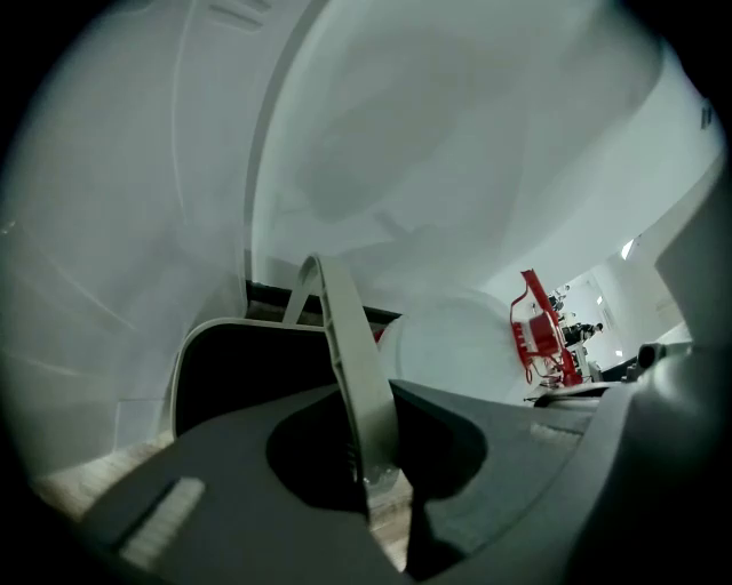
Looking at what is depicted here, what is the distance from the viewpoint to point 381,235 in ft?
0.915

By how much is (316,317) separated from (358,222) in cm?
34.9

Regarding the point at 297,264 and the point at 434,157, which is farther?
the point at 297,264

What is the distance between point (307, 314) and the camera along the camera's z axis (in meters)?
0.501

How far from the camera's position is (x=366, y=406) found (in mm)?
74

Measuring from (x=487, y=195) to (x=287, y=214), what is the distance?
0.988 ft

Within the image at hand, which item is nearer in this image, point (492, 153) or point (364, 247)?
point (492, 153)

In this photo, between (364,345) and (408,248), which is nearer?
(364,345)

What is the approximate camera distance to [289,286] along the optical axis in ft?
1.275

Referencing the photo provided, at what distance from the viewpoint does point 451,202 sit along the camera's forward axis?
0.734 feet

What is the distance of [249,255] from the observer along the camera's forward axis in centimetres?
28.9

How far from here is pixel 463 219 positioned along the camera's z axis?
0.822ft

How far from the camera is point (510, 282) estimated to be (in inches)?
16.80

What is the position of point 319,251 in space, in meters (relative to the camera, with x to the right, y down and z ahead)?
(-0.087, -0.076, 0.301)

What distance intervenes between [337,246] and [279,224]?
103 millimetres

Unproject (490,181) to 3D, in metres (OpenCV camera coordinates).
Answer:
(0.173, -0.161, 0.189)

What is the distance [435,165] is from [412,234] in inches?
4.65
